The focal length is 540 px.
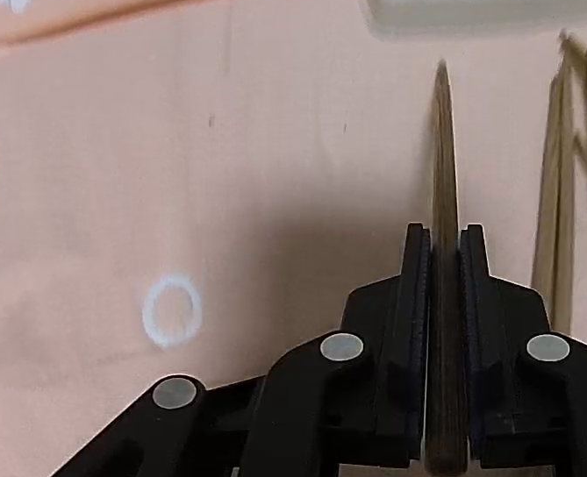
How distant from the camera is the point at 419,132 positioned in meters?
0.243

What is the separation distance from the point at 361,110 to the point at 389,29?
0.218ft

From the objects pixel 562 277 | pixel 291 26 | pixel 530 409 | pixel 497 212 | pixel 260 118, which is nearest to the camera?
pixel 530 409

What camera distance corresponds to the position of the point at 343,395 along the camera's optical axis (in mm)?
83

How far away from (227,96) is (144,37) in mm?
81

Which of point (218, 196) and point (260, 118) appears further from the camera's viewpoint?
point (260, 118)

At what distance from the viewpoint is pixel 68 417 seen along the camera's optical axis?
0.604 feet

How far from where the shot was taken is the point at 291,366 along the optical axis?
84 millimetres

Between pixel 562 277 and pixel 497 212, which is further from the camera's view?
pixel 497 212

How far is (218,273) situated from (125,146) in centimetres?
8.6

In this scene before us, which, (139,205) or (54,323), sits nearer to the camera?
(54,323)

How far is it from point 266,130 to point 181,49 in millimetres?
84

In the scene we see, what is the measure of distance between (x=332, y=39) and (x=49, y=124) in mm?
165

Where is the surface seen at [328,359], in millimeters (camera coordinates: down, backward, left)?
(19, -85, -5)

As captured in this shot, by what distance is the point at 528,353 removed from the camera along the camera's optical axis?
79 mm

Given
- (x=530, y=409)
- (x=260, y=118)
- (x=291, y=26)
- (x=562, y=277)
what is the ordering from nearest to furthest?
(x=530, y=409), (x=562, y=277), (x=260, y=118), (x=291, y=26)

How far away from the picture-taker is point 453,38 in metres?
0.281

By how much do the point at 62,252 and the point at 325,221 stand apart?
117 millimetres

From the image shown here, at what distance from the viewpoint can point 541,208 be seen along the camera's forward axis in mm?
213

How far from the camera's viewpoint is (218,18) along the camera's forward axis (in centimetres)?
30.4

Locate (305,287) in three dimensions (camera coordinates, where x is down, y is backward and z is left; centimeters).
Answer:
(1.8, -20.6, -0.4)

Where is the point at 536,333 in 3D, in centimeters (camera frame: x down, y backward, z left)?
(1.8, -8.6, -4.0)

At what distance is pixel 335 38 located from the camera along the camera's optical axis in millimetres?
287
